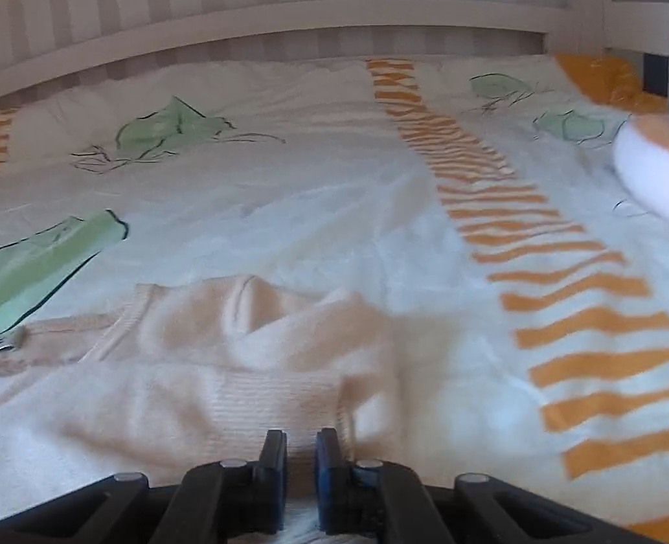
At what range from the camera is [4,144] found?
798 millimetres

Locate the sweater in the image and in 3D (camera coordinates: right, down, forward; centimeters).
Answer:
[73,425], at (-10.0, 5.7, 16.0)

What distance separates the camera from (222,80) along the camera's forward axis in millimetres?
880

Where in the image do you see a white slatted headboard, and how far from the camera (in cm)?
(235,17), 92.6 cm

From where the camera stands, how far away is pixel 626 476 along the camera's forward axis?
0.132 m

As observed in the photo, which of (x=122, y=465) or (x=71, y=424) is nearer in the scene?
(x=122, y=465)

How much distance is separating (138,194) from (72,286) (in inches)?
8.42

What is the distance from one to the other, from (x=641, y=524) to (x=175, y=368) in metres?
0.178

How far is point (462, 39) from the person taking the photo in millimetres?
1014

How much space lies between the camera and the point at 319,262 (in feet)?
0.963

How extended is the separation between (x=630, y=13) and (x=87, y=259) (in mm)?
1061

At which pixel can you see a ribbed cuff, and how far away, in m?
(276,405), 0.142 m

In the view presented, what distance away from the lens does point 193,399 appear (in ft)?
0.524

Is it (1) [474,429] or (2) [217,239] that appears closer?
(1) [474,429]

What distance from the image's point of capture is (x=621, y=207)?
36.2cm

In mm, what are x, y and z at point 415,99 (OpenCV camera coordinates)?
(155, -331, 873)

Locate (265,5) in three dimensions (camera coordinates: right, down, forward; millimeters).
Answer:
(-139, -580, 923)

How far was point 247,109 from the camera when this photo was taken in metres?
0.856

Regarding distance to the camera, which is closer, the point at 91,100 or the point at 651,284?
the point at 651,284

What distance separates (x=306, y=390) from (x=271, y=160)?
0.432 metres
